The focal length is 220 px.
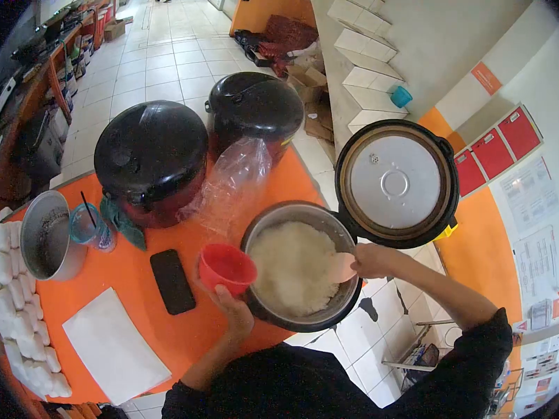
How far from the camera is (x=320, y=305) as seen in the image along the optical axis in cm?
39.8

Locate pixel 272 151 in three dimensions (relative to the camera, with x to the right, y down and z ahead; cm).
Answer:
(-1.8, -14.7, 53.4)

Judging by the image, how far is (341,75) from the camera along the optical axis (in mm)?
1515

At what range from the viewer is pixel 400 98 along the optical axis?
1.765 metres

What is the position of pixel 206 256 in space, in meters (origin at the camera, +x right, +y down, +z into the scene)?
(-0.122, 0.078, 0.340)

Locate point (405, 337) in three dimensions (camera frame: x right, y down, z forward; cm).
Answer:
(113.4, 117.7, 145.2)

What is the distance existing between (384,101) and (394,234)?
196.6cm

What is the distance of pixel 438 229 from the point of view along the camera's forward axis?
1.144 ft

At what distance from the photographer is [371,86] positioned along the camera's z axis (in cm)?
168.1

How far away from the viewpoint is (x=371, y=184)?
41.3cm

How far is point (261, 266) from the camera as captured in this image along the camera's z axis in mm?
408

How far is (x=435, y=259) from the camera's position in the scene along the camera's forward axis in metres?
2.011

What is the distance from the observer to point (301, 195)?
24.67 inches

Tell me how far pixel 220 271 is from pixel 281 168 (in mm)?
345
